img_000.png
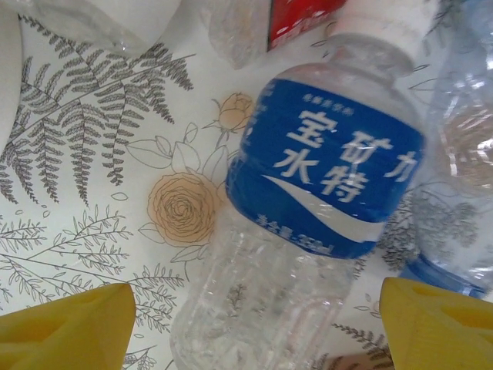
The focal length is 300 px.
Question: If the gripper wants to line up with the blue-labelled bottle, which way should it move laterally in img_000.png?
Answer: right

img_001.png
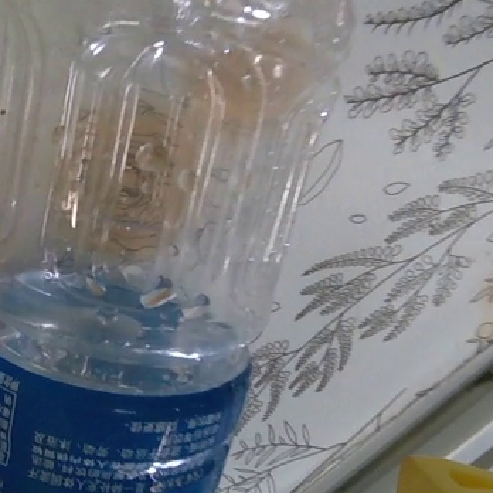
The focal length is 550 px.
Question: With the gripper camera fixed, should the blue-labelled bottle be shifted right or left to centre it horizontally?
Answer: right

